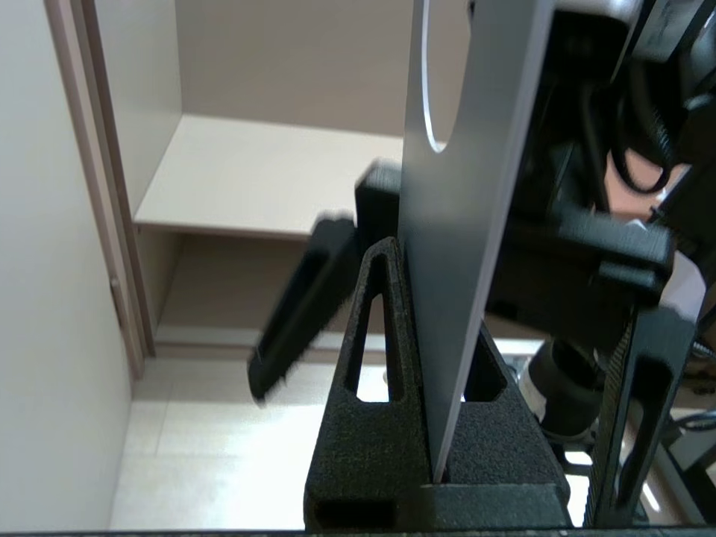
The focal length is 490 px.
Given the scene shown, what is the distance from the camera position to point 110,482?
2.938 ft

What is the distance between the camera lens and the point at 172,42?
1095 millimetres

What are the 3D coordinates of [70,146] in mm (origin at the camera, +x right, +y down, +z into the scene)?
(-407, -173, 697)

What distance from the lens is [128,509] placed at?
35.52 inches

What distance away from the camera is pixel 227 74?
3.975ft

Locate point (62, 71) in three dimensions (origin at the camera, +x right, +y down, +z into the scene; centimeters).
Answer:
(-39.4, -26.2, 65.6)

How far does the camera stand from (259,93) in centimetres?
125.3

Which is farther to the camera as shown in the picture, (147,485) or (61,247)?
(147,485)

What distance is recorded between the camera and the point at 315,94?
127.8 centimetres

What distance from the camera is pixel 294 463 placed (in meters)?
1.029

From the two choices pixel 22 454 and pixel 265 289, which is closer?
pixel 22 454

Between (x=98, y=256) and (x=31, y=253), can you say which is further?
(x=98, y=256)

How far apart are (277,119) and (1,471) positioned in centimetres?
100.8

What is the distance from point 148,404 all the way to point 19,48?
29.22 inches

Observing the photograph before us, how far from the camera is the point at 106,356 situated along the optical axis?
0.880 meters

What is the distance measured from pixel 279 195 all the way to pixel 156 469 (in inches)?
24.06

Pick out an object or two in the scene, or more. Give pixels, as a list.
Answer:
- card (456, 245)

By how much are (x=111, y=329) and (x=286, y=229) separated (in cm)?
37.5
